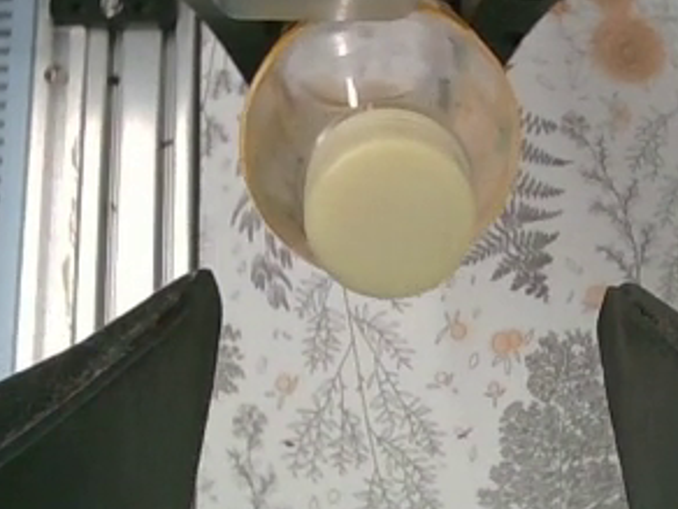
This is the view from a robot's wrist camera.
Q1. Between the pale yellow bottle cap @ (379, 205) and the spot at (112, 198), which is at greater depth? Answer in a sentence.
A1. The farther one is the spot at (112, 198).

Q2. Between the spot at (231, 5) and the spot at (491, 282), which is at greater depth? Answer in a sentence.
A2. The farther one is the spot at (491, 282).

Q3. Between the spot at (330, 238) and the spot at (112, 373), which is at greater depth? Answer in a sentence.
A3. The farther one is the spot at (330, 238).

